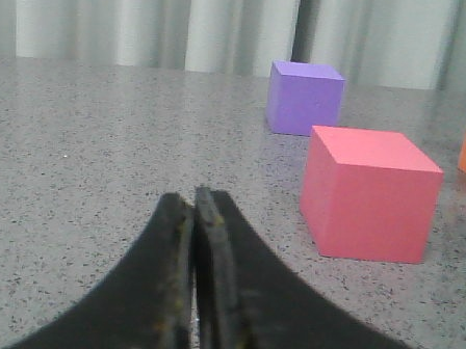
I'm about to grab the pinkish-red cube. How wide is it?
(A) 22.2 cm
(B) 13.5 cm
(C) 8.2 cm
C
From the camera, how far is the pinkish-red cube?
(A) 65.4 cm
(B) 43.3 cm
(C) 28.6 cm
C
